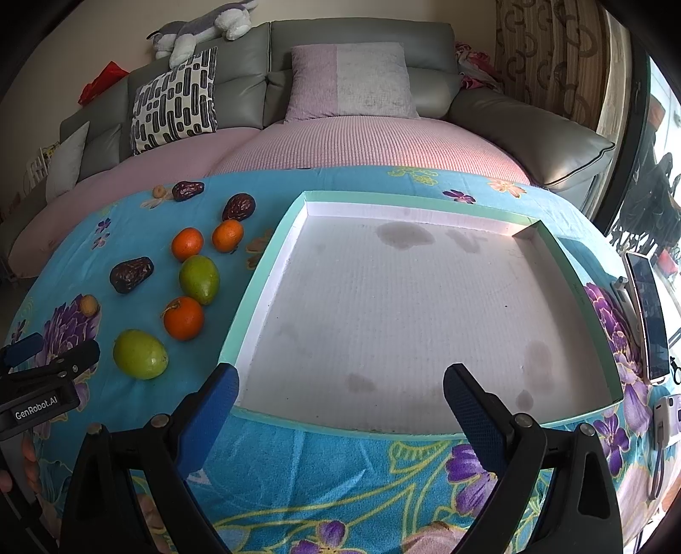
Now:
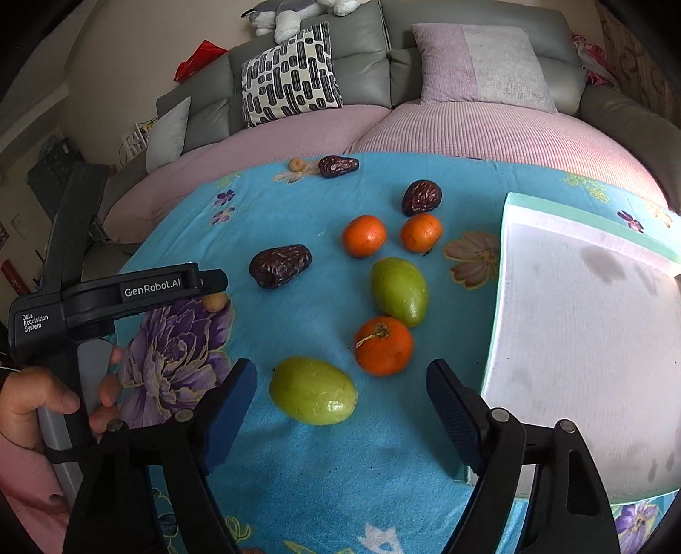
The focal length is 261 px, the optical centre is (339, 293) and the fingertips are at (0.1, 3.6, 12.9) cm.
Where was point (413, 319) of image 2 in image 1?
[204, 297]
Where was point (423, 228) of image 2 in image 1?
[224, 231]
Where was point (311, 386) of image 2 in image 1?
[130, 345]
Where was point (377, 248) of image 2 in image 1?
[195, 252]
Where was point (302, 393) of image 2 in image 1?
[126, 352]
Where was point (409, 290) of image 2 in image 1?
[199, 276]
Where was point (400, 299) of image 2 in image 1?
[192, 283]
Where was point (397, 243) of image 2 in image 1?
[211, 247]
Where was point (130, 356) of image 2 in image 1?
[36, 363]
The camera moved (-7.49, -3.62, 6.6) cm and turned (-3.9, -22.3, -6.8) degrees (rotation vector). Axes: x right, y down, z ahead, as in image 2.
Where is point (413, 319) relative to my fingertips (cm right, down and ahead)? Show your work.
Match in image 1: (204, 297)
Lens distortion: too large to triangulate
Estimated depth ≈ 16.0 cm
Right of the camera ≈ 4.7 cm
Down from the camera ≈ 1.7 cm
From the fingertips = (right, down, depth) - fingertips = (4.7, 1.7, 16.0) - (0.1, 3.6, 12.9) = (4.6, -1.9, 3.1) cm
Would closing now pinch that exact spot? no
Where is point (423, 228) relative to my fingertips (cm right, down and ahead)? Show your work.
Match in image 1: (224, 231)
Lens distortion: too large to triangulate
Estimated depth ≈ 19.7 cm
Right of the camera ≈ 6.7 cm
Down from the camera ≈ -5.2 cm
From the fingertips = (right, down, depth) - fingertips = (6.7, -5.2, 19.7) - (0.1, 3.6, 12.9) = (6.6, -8.8, 6.8) cm
Would closing now pinch that exact spot? no
